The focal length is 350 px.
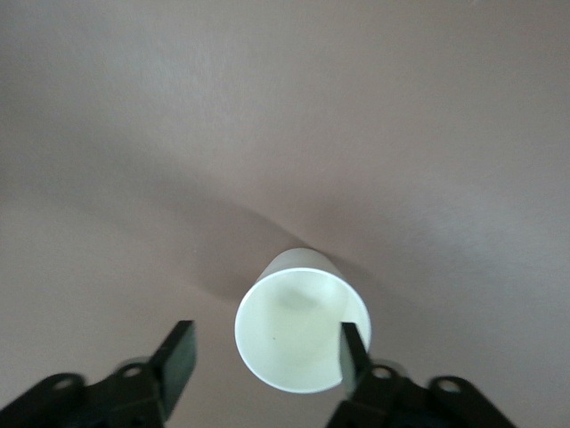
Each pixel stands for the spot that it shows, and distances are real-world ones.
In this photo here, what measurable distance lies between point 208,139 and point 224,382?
0.674 feet

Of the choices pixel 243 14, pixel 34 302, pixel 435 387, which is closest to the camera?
pixel 435 387

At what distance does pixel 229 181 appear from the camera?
265 mm

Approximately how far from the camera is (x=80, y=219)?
0.271m

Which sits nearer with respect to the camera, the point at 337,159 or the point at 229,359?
the point at 337,159

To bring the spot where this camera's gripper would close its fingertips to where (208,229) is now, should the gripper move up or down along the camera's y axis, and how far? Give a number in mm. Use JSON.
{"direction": "up", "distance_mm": 53}

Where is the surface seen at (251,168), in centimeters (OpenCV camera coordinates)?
(-2.7, -3.7, 26.3)

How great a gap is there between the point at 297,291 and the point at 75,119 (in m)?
0.214

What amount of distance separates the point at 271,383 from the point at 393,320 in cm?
12.8

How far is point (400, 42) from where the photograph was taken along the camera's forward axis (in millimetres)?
245

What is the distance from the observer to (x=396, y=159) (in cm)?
26.0

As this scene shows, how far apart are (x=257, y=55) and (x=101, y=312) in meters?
0.240

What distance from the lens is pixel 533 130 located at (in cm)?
25.5

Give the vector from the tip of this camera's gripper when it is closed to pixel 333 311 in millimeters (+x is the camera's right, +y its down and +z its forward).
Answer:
(45, 9, 98)

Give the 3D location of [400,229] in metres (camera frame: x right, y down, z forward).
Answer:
(0.088, 0.009, 0.270)

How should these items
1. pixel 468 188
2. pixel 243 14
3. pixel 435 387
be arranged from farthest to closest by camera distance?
pixel 468 188 > pixel 243 14 > pixel 435 387

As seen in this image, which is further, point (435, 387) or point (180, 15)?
point (180, 15)

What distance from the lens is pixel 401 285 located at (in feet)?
0.915

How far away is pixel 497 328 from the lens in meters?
0.285

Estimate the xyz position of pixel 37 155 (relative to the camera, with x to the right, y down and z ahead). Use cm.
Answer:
(-19.2, -4.8, 26.2)

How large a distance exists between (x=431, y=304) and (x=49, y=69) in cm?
34.5

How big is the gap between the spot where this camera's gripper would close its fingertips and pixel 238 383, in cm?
16.0

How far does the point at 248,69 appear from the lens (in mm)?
249

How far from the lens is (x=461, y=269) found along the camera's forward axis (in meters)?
0.276

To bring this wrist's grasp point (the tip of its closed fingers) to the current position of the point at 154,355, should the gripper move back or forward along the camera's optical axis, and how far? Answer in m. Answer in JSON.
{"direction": "back", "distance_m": 0.039}

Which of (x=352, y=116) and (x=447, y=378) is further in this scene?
(x=352, y=116)

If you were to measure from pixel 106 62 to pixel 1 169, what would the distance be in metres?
0.118
